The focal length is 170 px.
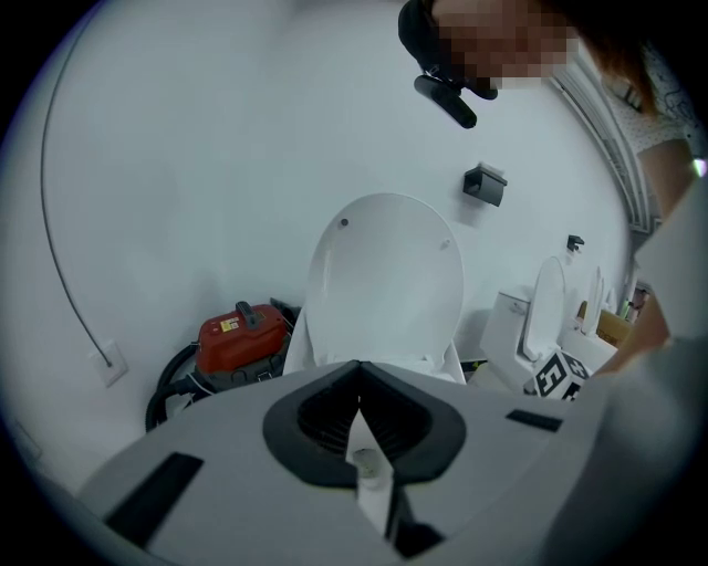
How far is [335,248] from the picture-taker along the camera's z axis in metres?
0.35

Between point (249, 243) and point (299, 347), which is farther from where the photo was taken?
point (249, 243)

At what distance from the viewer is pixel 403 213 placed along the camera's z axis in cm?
36.6

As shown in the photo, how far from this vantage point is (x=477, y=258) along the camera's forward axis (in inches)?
28.29

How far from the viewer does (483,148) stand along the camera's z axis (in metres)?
0.57

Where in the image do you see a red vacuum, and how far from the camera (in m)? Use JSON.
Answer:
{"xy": [240, 328], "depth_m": 0.419}

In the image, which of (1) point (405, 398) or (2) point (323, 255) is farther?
(2) point (323, 255)

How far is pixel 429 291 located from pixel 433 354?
0.17 m

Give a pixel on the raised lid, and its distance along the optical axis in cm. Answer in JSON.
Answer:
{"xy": [382, 281], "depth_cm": 37.8}

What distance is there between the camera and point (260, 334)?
421mm

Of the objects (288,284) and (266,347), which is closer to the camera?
(266,347)

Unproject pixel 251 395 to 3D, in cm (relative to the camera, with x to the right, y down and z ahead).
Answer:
(-4.8, 5.3, 6.1)

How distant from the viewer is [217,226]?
2.004 ft

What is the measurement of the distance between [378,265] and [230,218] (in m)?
0.72

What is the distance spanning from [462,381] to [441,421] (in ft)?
1.36

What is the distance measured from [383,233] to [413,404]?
34.8 cm

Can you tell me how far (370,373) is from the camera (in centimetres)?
9.2

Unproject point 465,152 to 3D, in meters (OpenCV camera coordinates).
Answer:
(0.507, -0.601, 0.577)

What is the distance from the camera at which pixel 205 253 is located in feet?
1.82
